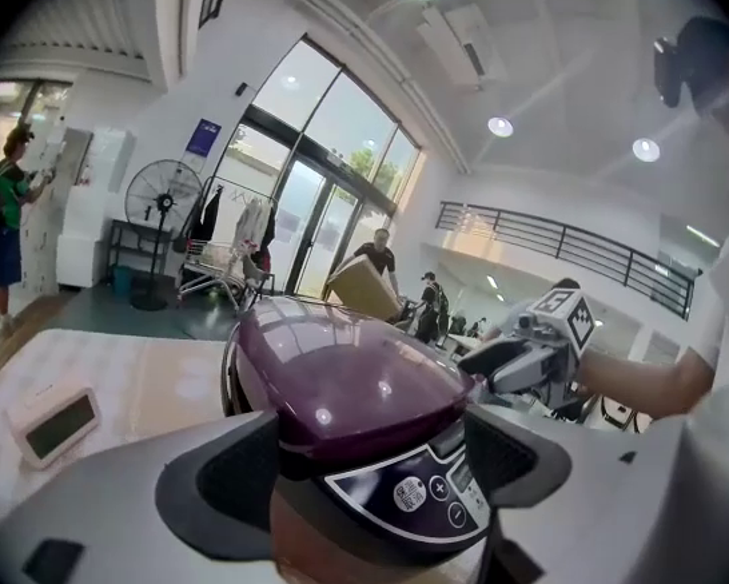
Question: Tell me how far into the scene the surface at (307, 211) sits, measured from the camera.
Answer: About 3.44 m

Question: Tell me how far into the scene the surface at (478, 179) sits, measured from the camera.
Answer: About 4.58 m

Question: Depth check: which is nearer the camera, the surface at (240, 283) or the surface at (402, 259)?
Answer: The surface at (240, 283)

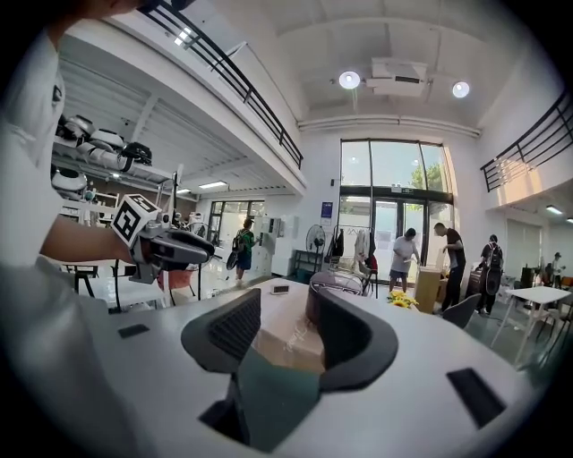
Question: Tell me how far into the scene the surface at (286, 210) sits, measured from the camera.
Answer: About 4.29 m

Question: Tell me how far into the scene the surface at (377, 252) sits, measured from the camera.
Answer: About 3.32 m

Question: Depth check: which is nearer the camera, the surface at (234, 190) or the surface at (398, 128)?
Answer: The surface at (398, 128)

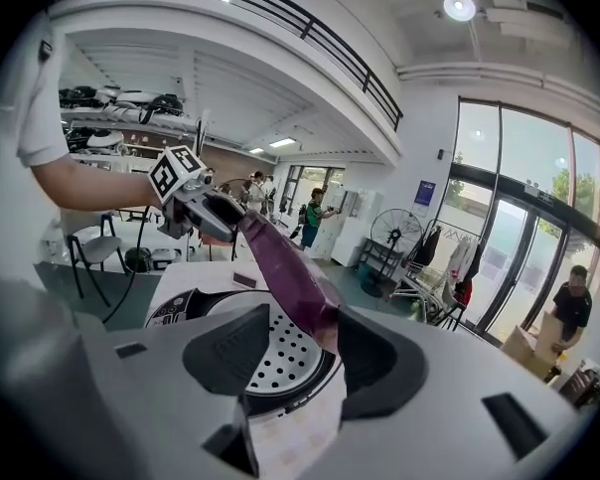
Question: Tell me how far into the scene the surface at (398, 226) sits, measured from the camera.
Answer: About 2.61 m

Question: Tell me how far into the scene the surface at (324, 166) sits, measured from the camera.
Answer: About 4.53 m

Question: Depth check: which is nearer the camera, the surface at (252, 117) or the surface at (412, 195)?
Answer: The surface at (412, 195)

